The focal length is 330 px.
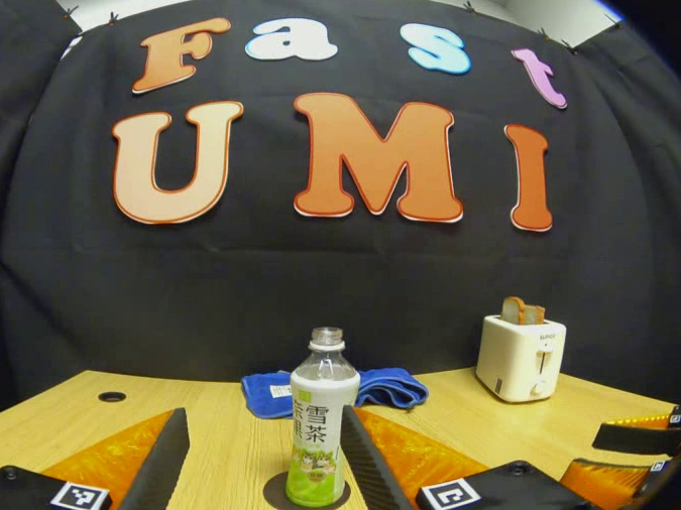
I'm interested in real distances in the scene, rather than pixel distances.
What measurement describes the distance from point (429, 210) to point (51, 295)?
31.82 inches

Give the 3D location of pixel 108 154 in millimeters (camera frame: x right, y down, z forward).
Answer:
(-480, -263, 532)

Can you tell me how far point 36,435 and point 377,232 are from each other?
64.4 centimetres

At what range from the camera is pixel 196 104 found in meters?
0.580

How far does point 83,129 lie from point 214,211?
456mm

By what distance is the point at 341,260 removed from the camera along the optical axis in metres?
0.584

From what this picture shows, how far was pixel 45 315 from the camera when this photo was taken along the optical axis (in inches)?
17.91

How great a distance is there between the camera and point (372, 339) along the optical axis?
1.946 ft

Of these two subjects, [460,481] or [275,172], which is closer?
[460,481]

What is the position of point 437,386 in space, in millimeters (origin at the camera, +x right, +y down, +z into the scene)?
(189, 261, 526)

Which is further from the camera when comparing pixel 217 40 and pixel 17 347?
pixel 217 40

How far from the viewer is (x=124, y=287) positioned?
0.500 metres

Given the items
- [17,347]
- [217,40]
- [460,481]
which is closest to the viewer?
[460,481]

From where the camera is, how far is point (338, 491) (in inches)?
8.15

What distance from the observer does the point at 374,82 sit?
0.644 meters

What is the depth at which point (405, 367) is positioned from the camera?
60.4 centimetres

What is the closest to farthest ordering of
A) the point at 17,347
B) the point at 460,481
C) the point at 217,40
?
1. the point at 460,481
2. the point at 17,347
3. the point at 217,40

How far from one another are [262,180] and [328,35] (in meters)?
0.527

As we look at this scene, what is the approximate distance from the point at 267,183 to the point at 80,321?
49.1 cm

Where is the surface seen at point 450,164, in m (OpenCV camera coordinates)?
(0.245, -0.218, 0.648)

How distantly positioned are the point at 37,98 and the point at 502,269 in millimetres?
1314

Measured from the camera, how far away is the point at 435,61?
2.245 feet

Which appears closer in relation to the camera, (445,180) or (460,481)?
(460,481)
